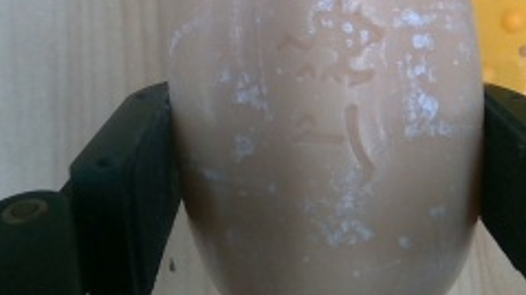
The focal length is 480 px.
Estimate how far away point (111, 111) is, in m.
0.176
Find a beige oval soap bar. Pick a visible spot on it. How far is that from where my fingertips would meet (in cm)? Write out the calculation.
Where the fingertips would meet: at (323, 120), depth ≈ 11.2 cm
Beige oval soap bar: at (326, 95), depth ≈ 7.3 cm
Forward = object depth - fingertip depth = 7.3 - 11.2 = -3.9 cm
Right of the fingertips ≈ -0.3 cm
Down from the fingertips ≈ -0.6 cm
Straight-line distance = √(forward² + right² + down²) = √((-3.9)² + (-0.3)² + (-0.6)²) = 4.0 cm
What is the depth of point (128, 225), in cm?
6.8
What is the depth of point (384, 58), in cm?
7.3
